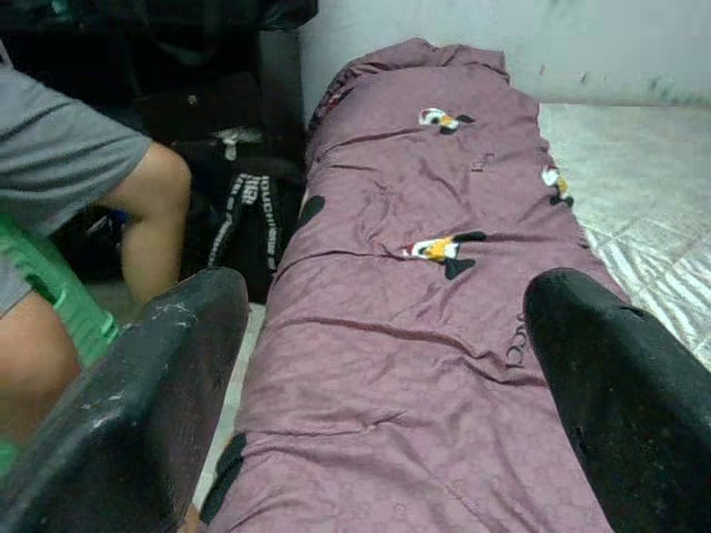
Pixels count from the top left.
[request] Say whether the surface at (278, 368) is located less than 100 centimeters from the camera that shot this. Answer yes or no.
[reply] Yes.
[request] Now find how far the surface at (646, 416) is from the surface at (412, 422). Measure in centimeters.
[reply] About 40.3 centimeters.
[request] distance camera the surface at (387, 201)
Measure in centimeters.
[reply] About 77.5 centimeters.
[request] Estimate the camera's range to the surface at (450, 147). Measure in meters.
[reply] About 0.921 meters.
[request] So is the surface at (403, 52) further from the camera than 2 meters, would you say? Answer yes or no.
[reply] No.
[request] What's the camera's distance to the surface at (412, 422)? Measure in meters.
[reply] About 0.441 meters.
